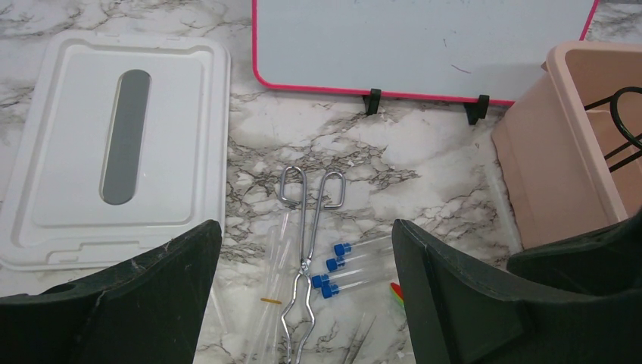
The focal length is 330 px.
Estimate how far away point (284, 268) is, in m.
0.356
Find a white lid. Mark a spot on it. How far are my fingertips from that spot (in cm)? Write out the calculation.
Where the fingertips would meet: pixel (307, 227), depth ≈ 14.9 cm
White lid: pixel (65, 230), depth ≈ 32.3 cm
Forward = object depth - fingertip depth = 32.3 - 14.9 = 17.4 cm
Right of the fingertips ≈ -25.1 cm
Down from the fingertips ≈ 2.6 cm
Total distance = √(forward² + right² + down²) = √(17.4² + (-25.1)² + 2.6²) = 30.7 cm
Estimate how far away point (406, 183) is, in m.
0.415
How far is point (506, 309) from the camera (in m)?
0.061
